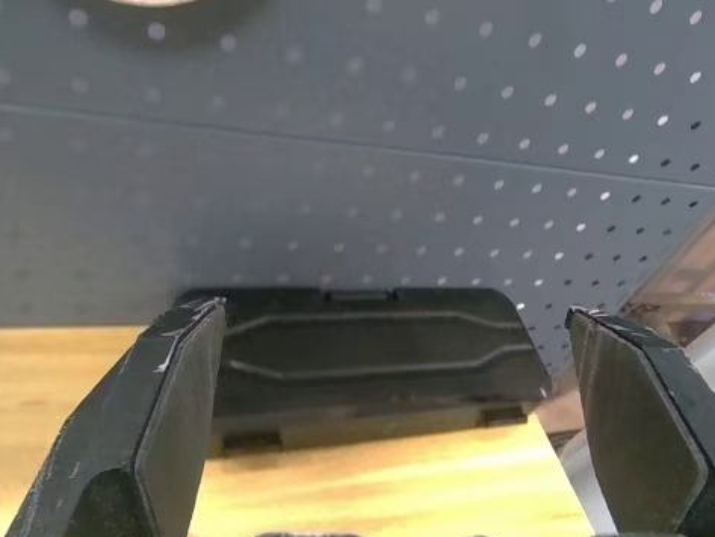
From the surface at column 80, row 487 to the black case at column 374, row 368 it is 22.0 cm.
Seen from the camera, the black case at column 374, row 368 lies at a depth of 28.8 cm.
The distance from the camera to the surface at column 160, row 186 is 23.5 cm.
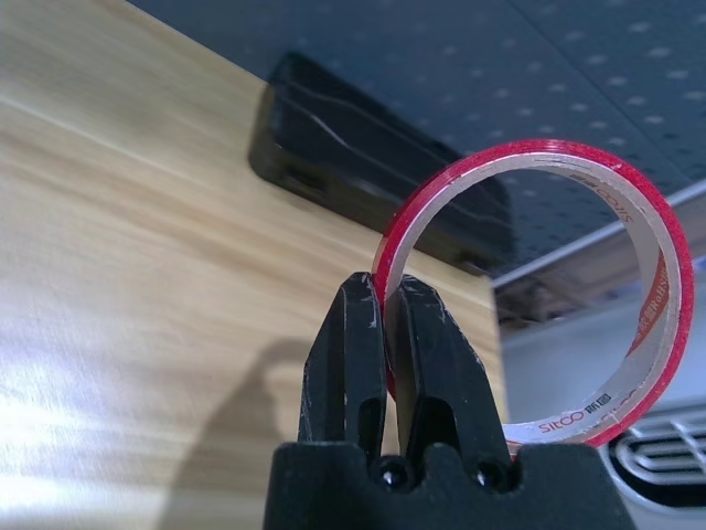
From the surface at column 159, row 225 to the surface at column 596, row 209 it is 35.1 cm.
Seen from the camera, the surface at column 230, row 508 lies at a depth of 16.5 cm.
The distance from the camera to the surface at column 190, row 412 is 17.2 cm.
